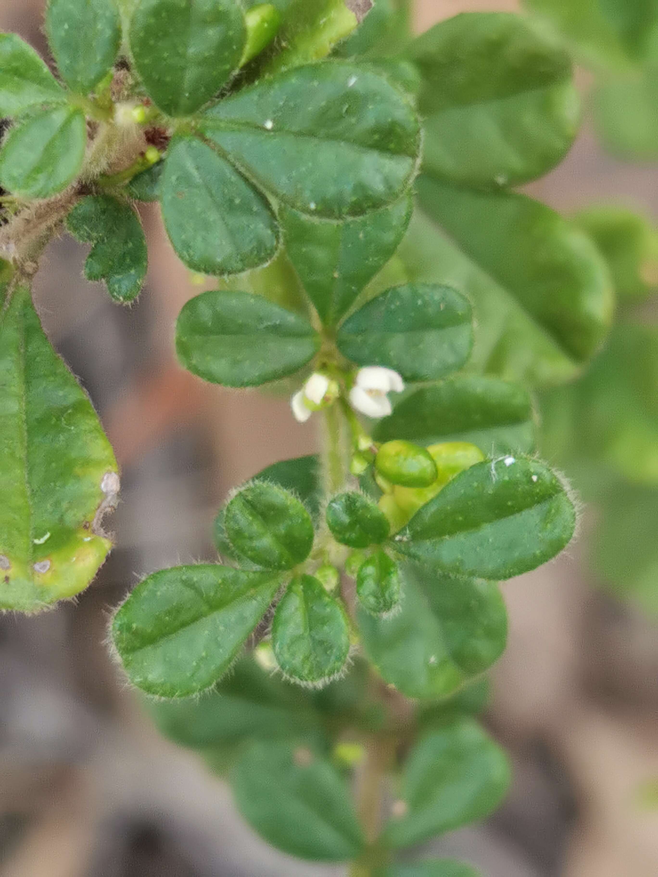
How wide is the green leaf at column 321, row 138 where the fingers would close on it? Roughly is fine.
The green leaf at column 321, row 138: about 1 centimeter.
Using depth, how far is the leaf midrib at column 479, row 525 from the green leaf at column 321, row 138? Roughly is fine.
3 centimeters or so.
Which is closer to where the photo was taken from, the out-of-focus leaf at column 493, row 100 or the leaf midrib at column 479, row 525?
That's the leaf midrib.
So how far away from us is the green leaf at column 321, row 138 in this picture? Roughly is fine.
Estimated at 8 centimeters.
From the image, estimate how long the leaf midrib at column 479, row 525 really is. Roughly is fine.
I make the leaf midrib at column 479, row 525 about 1 centimeter.
